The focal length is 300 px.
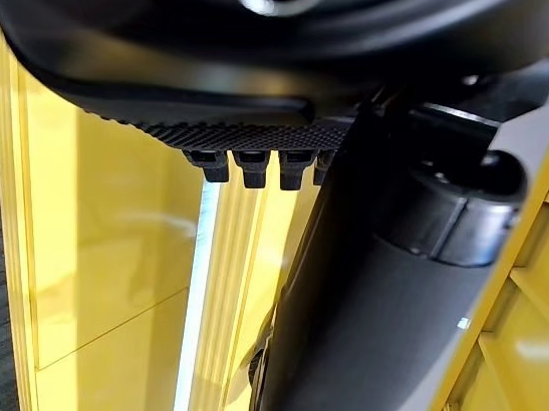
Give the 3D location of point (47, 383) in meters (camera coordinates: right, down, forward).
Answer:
(-0.400, 0.315, 0.531)

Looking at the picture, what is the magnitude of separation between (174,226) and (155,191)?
0.386 ft

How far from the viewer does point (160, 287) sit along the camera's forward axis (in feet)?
2.45

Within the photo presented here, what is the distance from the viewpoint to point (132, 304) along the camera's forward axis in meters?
0.68

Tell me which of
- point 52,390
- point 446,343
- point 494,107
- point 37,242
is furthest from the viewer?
point 52,390

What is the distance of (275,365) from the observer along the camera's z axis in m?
0.08

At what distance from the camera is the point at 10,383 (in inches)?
24.90

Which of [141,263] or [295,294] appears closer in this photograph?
[295,294]

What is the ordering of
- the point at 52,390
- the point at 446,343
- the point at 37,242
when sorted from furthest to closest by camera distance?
1. the point at 52,390
2. the point at 37,242
3. the point at 446,343

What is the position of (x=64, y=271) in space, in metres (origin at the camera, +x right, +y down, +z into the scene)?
(-0.348, 0.109, 0.504)

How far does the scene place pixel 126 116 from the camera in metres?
0.07

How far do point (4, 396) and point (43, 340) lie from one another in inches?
11.09

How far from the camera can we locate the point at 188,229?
0.79 metres

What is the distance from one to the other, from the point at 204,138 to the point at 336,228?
45mm

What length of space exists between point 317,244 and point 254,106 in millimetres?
34

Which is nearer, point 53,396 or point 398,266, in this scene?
point 398,266

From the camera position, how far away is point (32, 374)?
49.9 centimetres

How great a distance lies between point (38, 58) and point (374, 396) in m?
0.10

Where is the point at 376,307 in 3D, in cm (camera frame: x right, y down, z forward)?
(2.3, 2.3, 6.8)

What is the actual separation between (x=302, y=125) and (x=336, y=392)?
0.06 meters

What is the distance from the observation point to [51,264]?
0.48 m

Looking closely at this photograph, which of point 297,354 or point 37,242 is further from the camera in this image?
point 37,242

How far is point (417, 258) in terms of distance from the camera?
0.06 m
